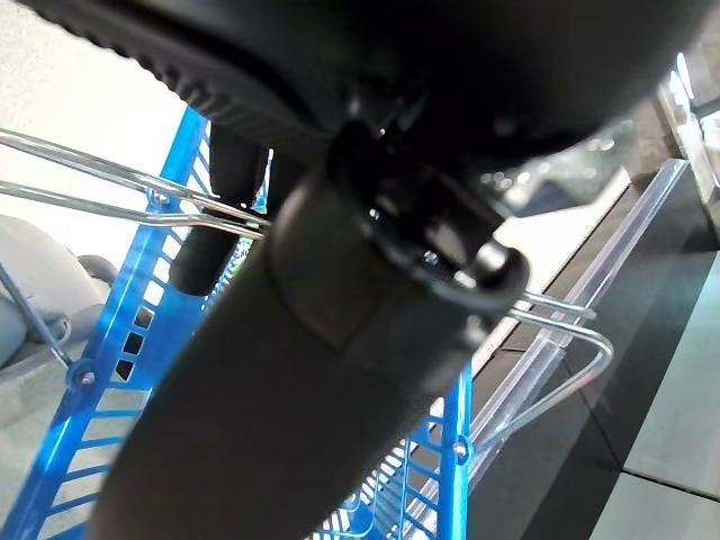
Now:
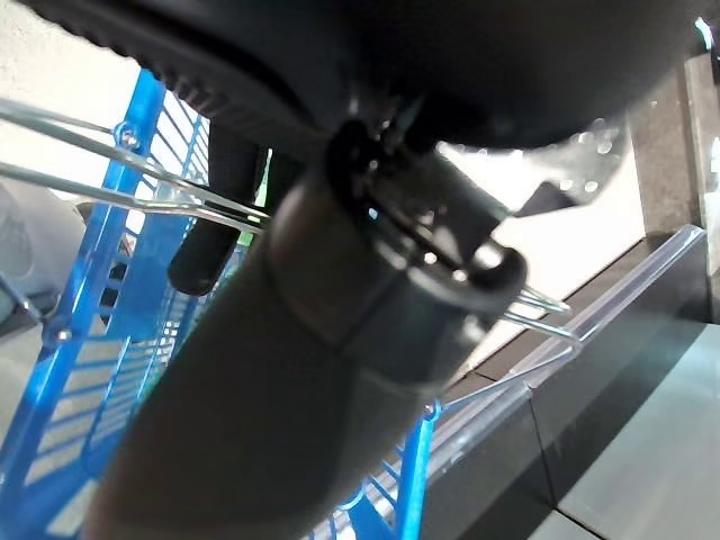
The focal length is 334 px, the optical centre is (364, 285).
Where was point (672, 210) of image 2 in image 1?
[649, 151]
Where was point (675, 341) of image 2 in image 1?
[690, 275]
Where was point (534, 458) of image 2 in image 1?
[585, 422]
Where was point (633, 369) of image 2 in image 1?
[658, 310]
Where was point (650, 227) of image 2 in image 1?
[633, 172]
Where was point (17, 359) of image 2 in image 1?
[40, 429]
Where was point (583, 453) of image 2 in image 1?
[633, 407]
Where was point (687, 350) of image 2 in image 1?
[705, 282]
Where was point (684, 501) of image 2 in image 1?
out of view
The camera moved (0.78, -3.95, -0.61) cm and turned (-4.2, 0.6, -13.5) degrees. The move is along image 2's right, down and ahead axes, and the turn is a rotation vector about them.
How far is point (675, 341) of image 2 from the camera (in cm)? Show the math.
Match in image 1: (690, 275)
Lens distortion: small
Without the rotation = (690, 275) rotated by (4.2, -0.6, 13.5) degrees = (678, 326)
Disparity in y = 326 − 341 = -15 px
Pixels from centre = 326 − 285 = 41 px
Depth = (focal length × move down − pixels from centre × move ahead) / disparity = (334 × (-3.95) − 41 × (-0.61)) / (-15) = (-1319.3 − (-25.01)) / (-15) = -1294.29 / (-15) = 86.3 cm
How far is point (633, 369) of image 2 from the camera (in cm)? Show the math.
Match in image 1: (658, 310)
Lens distortion: small
Without the rotation = (658, 310) rotated by (4.2, -0.6, 13.5) degrees = (638, 352)
Disparity in y = 352 − 369 = -17 px
Pixels from centre = 352 − 285 = 67 px
Depth = (focal length × move down − pixels from centre × move ahead) / disparity = (334 × (-3.95) − 67 × (-0.61)) / (-17) = (-1319.3 − (-40.87)) / (-17) = -1278.43 / (-17) = 75.2 cm
